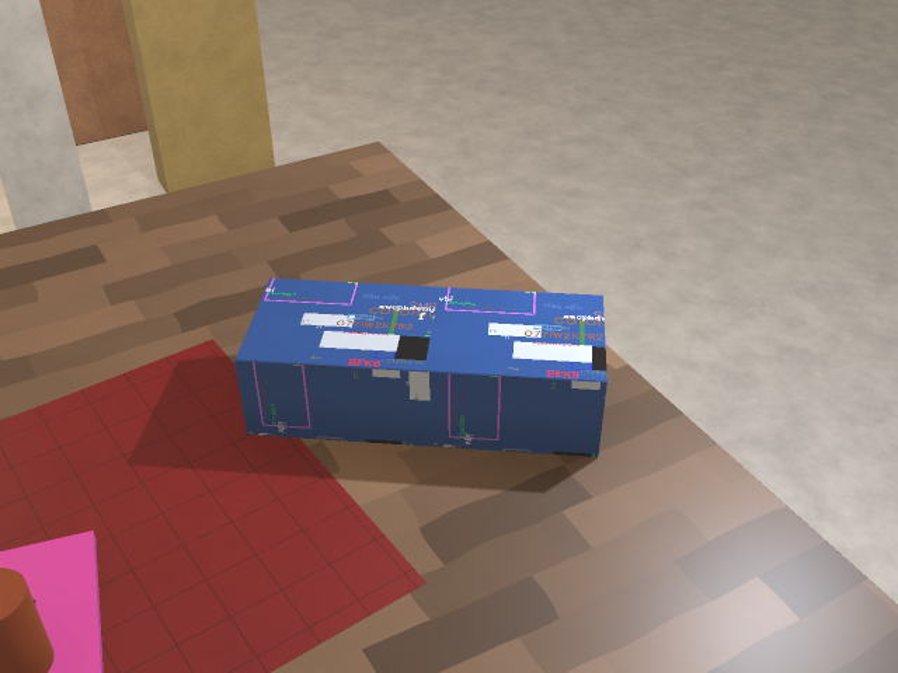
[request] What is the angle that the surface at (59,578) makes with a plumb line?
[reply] 90°.
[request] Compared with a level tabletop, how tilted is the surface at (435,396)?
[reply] 90°.
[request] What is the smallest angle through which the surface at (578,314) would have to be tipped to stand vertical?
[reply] 90°.
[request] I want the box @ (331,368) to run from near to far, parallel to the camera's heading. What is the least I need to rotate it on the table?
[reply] 84°.
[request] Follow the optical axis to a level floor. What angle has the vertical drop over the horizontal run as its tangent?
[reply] 37°.
